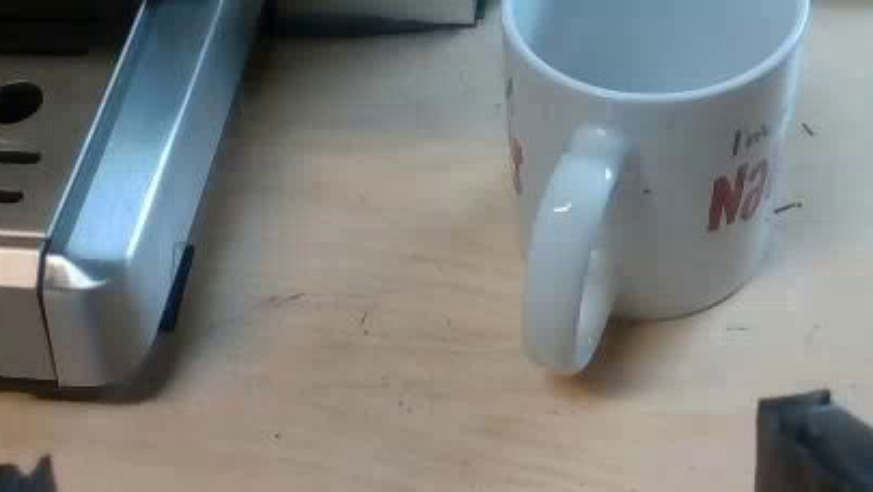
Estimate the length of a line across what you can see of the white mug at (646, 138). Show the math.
Real size ≈ 7.4 cm
Endpoints: (512, 144), (784, 132)
Size in pixels = √((784 − 512)² + (144 − 132)²) = 272 px
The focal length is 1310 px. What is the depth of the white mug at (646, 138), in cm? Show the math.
Distance from the camera = focal length × real size / size in pixels = 1310 × 7.4 / 272 = 35.6 cm
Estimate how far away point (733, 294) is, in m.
0.407
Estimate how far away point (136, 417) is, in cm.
40.2
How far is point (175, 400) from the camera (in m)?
0.405
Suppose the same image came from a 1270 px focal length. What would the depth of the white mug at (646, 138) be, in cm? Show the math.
Distance from the camera = focal length × real size / size in pixels = 1270 × 7.4 / 272 = 34.6 cm
